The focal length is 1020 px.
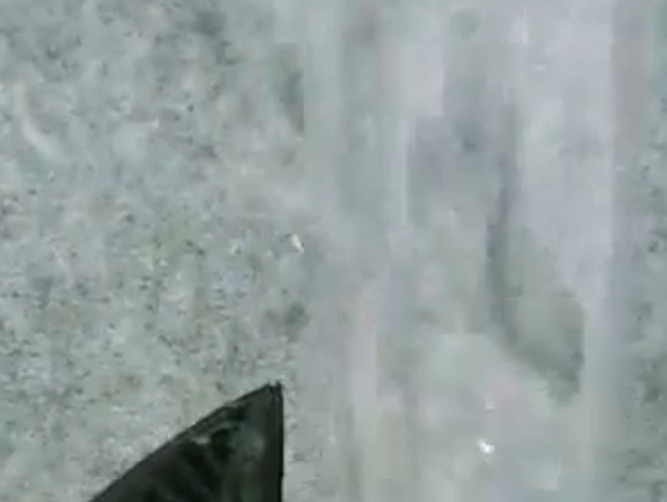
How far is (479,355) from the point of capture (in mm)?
173

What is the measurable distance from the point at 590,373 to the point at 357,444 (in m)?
0.043

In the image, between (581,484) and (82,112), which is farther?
(581,484)

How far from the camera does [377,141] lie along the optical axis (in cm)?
15.9

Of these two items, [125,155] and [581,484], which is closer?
[125,155]

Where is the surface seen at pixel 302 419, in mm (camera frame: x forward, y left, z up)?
(178, 5, -29)

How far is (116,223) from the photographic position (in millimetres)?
164

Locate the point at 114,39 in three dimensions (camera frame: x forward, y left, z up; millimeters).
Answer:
(153, 32, 31)

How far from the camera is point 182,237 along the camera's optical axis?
16.5 centimetres

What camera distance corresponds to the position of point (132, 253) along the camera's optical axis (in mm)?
166

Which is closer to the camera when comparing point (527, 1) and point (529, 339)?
point (527, 1)

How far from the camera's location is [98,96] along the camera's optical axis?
0.513 feet

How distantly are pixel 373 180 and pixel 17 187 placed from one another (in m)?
0.055

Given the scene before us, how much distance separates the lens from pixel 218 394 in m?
0.175

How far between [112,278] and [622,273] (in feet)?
0.276

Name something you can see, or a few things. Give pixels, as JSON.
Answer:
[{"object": "clear bottle", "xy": [479, 126]}]

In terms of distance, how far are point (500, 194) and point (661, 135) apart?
2.7 centimetres

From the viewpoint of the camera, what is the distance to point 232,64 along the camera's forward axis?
0.507ft
